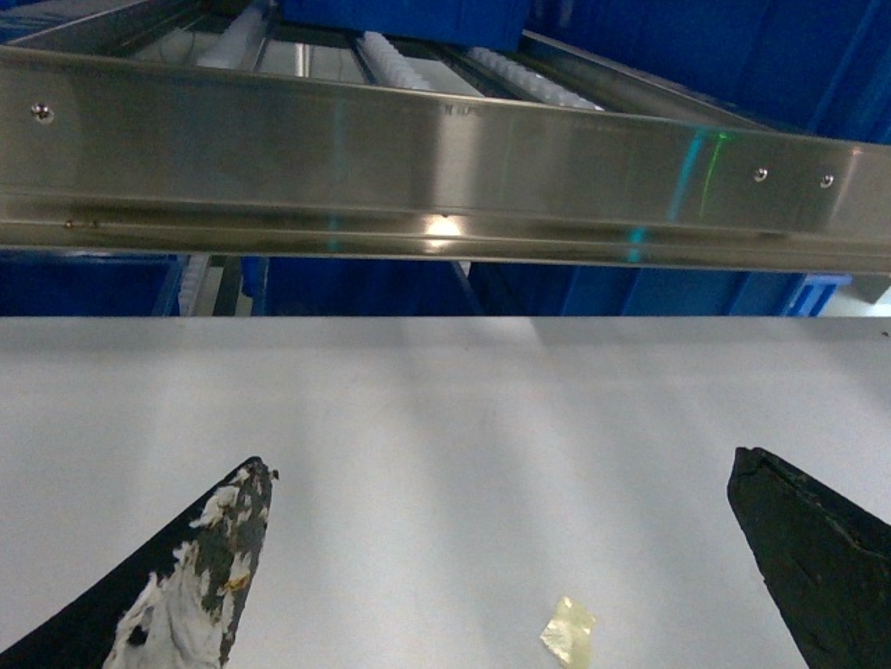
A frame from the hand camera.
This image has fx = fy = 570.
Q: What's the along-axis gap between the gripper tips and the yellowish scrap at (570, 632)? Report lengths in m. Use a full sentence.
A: Moving straight along its axis, the tool tip reaches the level of the yellowish scrap at (570, 632) after 0.095 metres.
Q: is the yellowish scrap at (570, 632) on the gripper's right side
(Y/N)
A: Y
